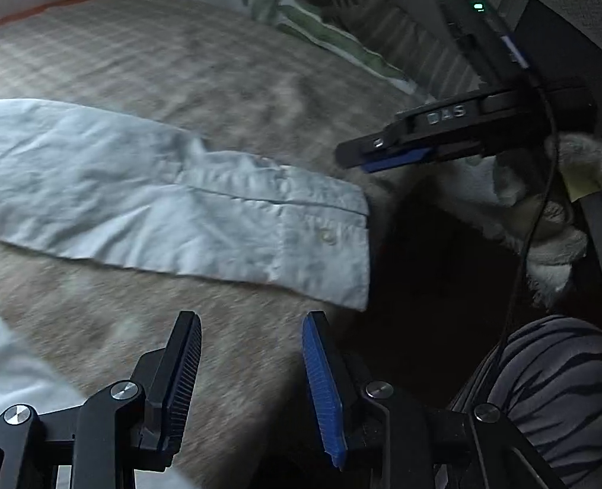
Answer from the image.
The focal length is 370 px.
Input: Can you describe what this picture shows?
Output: A pale shirt sleeve with a buttoned cuff lies on a beige checked cover, with black and blue gripper jaws in front, another gripper at the upper right, and a person's knee in striped trousers at the lower right.
Input: Depth to the spot at pixel [473, 37], please.
Output: 20.1 cm.
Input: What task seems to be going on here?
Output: Someone seems to be using two hand-held grippers to fold or arrange a light-coloured shirt on a bed.
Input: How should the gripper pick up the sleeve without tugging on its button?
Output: Pinch the fabric edge gently
